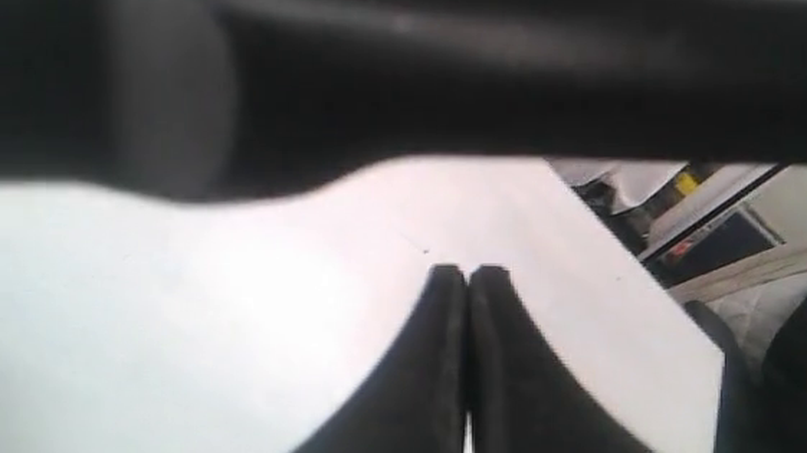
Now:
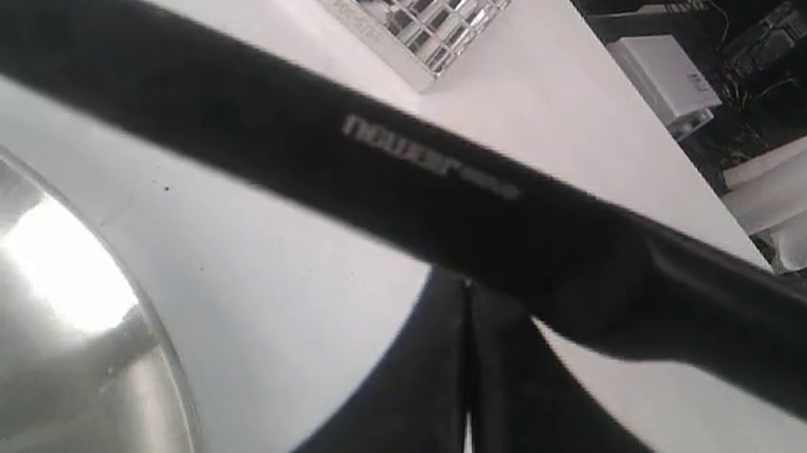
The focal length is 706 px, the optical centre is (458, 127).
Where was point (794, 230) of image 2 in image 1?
[631, 170]
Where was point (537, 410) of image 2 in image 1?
on the gripper
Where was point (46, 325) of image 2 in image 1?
out of view
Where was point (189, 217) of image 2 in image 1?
out of view
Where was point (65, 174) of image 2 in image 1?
out of view
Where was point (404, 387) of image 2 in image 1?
on the gripper
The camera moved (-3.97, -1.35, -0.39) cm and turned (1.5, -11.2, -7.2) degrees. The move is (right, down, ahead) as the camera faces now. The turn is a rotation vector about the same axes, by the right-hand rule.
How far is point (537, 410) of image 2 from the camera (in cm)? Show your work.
Match in image 1: it moves with the camera, so can't triangulate
Estimated depth ≈ 7.5 cm
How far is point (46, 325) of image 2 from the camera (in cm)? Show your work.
Match in image 1: out of view, so can't triangulate
Estimated depth ≈ 19.8 cm
